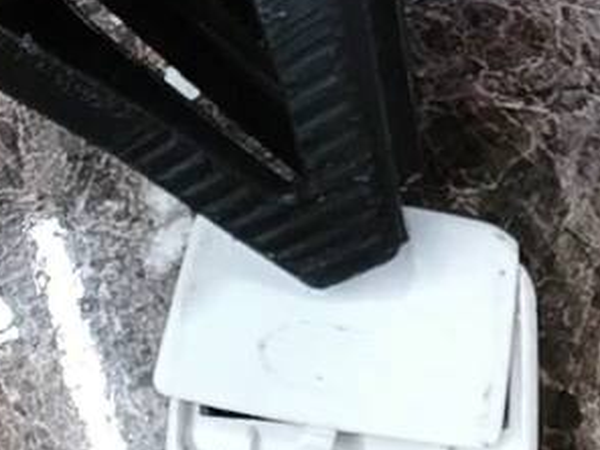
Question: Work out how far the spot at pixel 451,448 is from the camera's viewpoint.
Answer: From the lens, the spot at pixel 451,448 is about 91 mm away.

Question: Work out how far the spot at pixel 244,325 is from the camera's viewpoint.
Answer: From the lens, the spot at pixel 244,325 is about 97 mm away.

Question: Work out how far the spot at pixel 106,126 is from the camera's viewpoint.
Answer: From the lens, the spot at pixel 106,126 is about 87 mm away.

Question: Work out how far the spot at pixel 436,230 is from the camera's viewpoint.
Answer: From the lens, the spot at pixel 436,230 is about 101 mm away.

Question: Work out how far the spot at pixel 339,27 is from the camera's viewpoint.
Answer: From the lens, the spot at pixel 339,27 is about 76 mm away.

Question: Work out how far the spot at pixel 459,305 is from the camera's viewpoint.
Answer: From the lens, the spot at pixel 459,305 is about 95 mm away.

